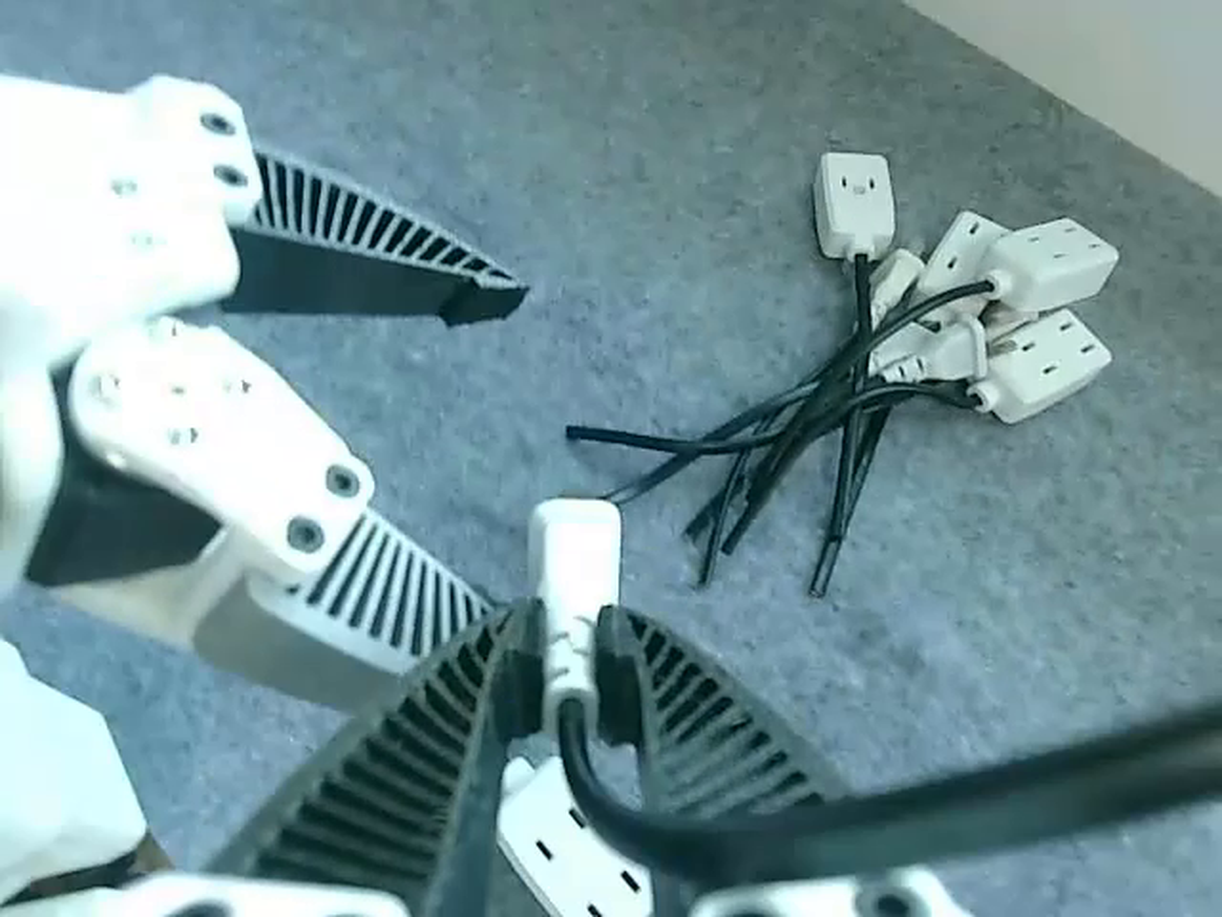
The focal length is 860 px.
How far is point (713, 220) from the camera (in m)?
0.35
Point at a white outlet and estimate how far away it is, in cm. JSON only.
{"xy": [575, 874], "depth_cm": 23.7}
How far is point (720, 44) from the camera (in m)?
0.40
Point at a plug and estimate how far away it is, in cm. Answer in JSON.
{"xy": [854, 205], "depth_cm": 34.5}
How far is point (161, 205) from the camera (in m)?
0.14
